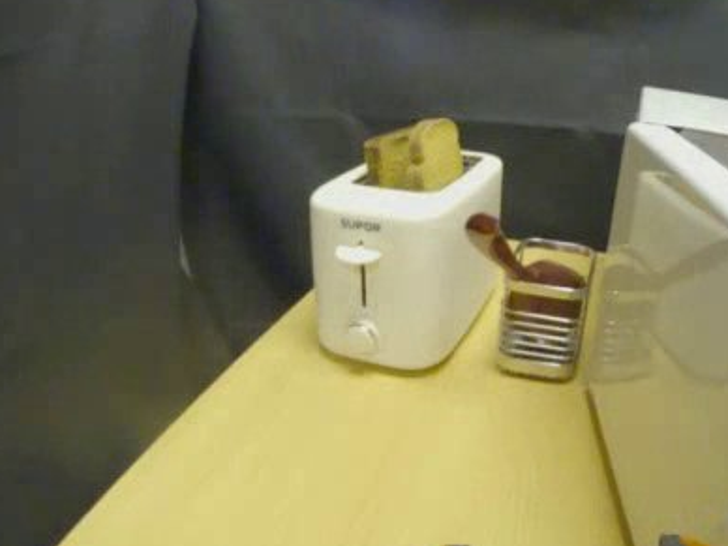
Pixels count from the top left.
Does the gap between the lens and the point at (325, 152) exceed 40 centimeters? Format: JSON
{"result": true}
